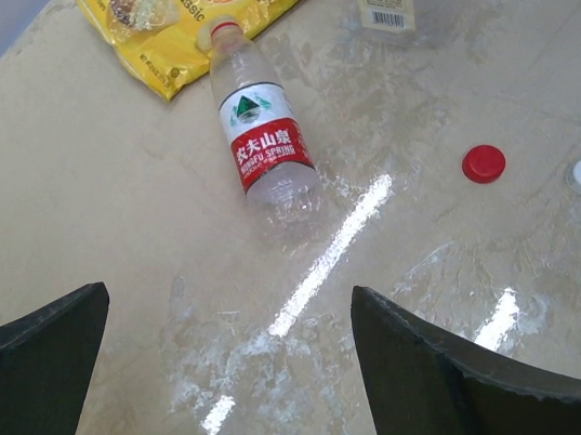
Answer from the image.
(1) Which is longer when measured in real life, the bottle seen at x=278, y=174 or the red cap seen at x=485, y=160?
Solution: The bottle.
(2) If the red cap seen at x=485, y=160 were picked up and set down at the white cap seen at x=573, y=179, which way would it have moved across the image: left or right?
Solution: Right.
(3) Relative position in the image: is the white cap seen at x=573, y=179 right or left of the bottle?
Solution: Right.
